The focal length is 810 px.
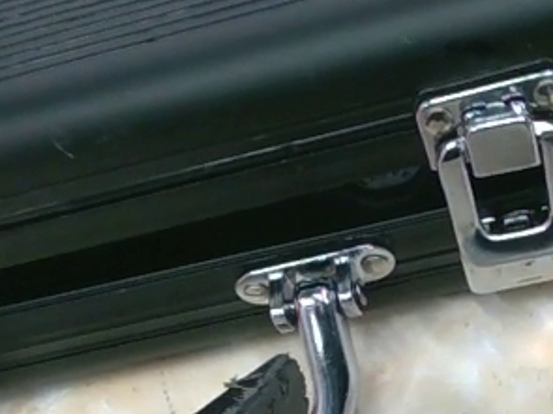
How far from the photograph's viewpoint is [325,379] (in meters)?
0.18

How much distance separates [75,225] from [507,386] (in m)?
0.10

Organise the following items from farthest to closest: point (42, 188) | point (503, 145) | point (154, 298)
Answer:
point (154, 298), point (42, 188), point (503, 145)

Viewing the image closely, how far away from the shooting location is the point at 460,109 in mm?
149

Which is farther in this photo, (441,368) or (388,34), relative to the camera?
(441,368)

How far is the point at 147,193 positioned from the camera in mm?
171

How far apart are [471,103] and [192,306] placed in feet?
0.27

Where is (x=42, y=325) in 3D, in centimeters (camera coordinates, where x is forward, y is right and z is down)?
(19.9, -5.2, 2.7)

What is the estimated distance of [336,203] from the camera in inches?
6.82

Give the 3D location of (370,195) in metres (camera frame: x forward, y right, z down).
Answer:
(0.172, 0.020, -0.002)

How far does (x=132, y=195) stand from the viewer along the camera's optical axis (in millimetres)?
172

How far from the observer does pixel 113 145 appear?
16.6 cm

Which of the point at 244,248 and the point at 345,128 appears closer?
the point at 345,128

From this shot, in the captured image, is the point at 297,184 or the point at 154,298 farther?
the point at 154,298

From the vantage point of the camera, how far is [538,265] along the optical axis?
169 millimetres

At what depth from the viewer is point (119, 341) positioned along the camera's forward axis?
0.670ft

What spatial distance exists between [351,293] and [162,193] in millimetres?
43

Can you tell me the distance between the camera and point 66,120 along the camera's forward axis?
0.551 feet

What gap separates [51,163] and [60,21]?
0.135 ft

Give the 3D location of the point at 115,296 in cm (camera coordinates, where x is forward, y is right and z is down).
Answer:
(19.2, -3.5, 2.0)

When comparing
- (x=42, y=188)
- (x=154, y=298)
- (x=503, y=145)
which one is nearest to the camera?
(x=503, y=145)

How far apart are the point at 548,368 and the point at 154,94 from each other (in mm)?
101

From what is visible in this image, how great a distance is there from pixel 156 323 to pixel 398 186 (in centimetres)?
6.8
